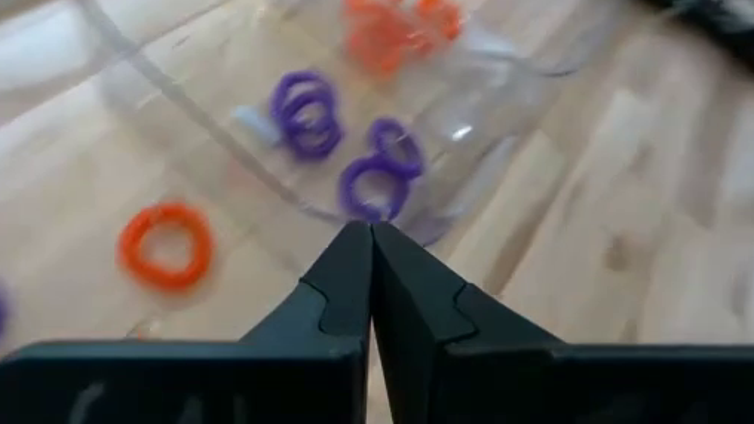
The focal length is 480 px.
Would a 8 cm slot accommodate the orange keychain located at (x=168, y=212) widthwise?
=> Yep
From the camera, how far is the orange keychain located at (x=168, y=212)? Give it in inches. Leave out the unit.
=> 12.1
